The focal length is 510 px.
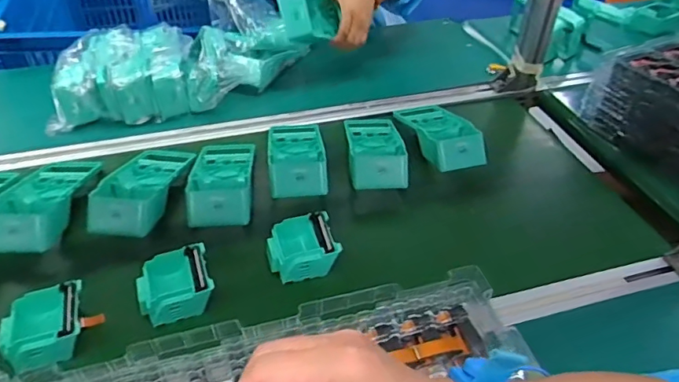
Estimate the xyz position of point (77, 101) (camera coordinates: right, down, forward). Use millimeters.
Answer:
(-432, -148, 837)

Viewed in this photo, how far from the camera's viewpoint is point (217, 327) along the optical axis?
42.0cm

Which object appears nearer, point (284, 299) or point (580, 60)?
point (284, 299)

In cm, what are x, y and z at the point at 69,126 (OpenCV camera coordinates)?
(-45.0, -10.7, 84.7)

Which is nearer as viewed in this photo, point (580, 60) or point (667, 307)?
point (667, 307)

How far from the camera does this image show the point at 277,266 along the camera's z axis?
0.606m

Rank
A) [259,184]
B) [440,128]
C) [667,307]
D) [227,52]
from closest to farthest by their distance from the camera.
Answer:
[667,307] < [259,184] < [440,128] < [227,52]

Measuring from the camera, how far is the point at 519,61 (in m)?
0.989

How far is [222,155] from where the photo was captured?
0.783m

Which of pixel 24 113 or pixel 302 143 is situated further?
pixel 24 113

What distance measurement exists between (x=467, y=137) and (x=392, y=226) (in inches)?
7.16

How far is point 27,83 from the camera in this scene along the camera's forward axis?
1.105 meters

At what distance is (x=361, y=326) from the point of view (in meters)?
0.430

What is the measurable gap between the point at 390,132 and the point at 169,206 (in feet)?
1.218

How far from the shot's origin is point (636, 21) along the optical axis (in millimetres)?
1401

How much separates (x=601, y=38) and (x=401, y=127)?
2.624ft

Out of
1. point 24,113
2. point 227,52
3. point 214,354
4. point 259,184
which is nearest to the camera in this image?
point 214,354

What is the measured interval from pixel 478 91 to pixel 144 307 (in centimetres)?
76.0

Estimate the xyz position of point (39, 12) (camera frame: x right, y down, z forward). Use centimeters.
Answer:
(-81.4, -48.3, 137.9)

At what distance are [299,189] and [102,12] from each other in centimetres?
142.3

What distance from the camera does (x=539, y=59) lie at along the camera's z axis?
987 millimetres

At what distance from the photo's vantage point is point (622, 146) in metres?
0.891

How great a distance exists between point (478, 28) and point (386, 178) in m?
0.876
